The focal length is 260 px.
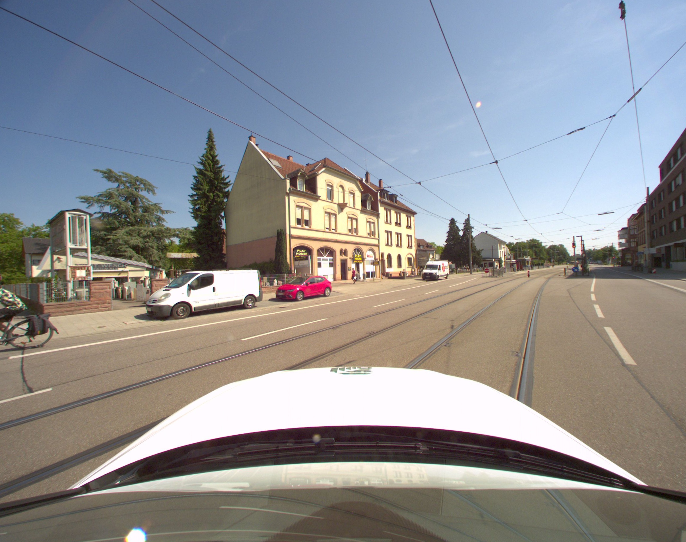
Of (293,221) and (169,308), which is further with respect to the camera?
(293,221)

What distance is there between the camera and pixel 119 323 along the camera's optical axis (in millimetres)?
9618

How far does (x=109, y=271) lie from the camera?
23503 mm

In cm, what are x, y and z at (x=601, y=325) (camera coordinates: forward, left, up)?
(638, -632, -136)

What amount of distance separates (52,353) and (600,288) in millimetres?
23904

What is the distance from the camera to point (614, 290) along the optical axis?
45.7 feet

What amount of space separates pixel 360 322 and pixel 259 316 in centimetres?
481

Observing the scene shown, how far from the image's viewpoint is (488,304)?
10549 millimetres

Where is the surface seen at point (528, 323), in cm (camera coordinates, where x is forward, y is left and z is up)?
(678, -477, -142)

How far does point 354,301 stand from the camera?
14165 mm

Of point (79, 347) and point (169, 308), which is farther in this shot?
point (169, 308)

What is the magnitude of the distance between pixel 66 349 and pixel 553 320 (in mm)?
12708

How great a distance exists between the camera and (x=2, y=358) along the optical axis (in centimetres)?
580

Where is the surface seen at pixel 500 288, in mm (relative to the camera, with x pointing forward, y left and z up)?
(17787, -10549, -1313)

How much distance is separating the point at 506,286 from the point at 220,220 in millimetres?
31112

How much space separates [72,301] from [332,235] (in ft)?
69.6

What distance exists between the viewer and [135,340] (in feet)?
23.0

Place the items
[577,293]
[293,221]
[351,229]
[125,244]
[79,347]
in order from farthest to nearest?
[125,244]
[351,229]
[293,221]
[577,293]
[79,347]

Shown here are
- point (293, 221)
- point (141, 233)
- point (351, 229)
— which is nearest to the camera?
point (293, 221)

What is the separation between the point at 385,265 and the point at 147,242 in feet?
159

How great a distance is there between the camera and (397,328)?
6.88m

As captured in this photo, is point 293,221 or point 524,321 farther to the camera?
point 293,221

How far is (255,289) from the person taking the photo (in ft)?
43.2
